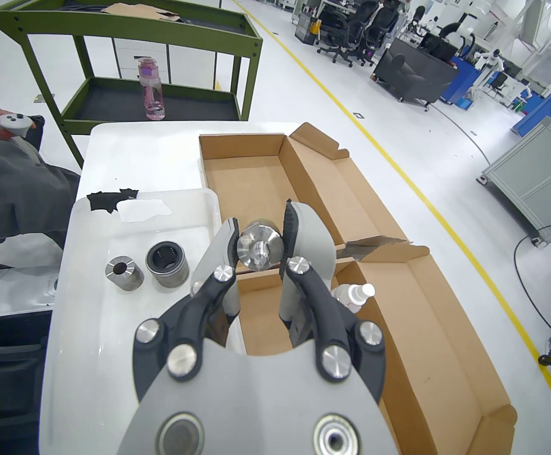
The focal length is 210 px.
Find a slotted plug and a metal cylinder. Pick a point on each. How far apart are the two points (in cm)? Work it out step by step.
Slotted plug: at (124, 272), depth ≈ 28.4 cm
Metal cylinder: at (259, 252), depth ≈ 10.5 cm
Difference in the image plane ≈ 20.7 cm
Depth difference = 28.4 − 10.5 = 17.9 cm
Straight-line distance = √(difference in the image plane² + depth difference²) = √(20.7² + 17.9²) = 27.4 cm
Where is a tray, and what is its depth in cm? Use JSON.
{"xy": [87, 344], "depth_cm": 26.3}
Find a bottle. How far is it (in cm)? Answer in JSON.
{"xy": [351, 295], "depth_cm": 26.0}
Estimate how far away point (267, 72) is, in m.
2.445
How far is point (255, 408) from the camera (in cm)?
4.8
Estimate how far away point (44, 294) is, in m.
0.462
